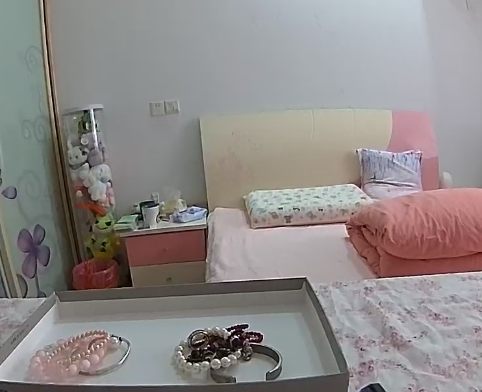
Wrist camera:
the point at column 69, row 297 or the pink floral tablecloth at column 480, row 373 in front: The pink floral tablecloth at column 480, row 373
the point at column 15, row 252 or the metal cuff at column 277, row 359 in front: The metal cuff at column 277, row 359
the point at column 114, row 319 or the point at column 18, row 211 in front: The point at column 114, row 319
the point at column 153, row 58 or the point at column 456, row 262 in front: The point at column 456, row 262
the point at column 18, row 211 → the point at column 184, row 281 length: 95.4 centimeters
